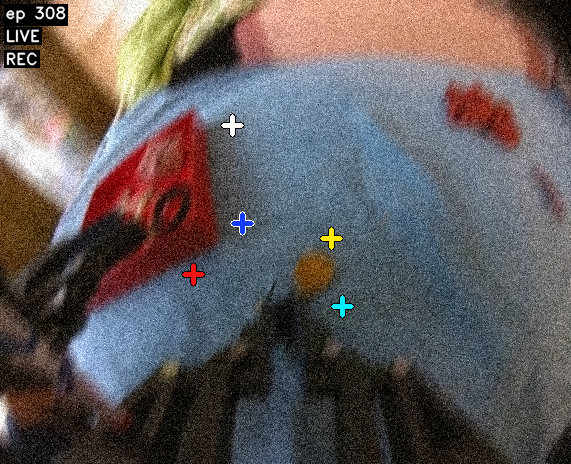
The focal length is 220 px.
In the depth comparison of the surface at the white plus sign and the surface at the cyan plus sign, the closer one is the surface at the cyan plus sign.
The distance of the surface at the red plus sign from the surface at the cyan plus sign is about 12.0cm.
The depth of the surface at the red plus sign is 17.1cm.
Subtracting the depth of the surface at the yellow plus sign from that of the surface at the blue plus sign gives 3.3cm.
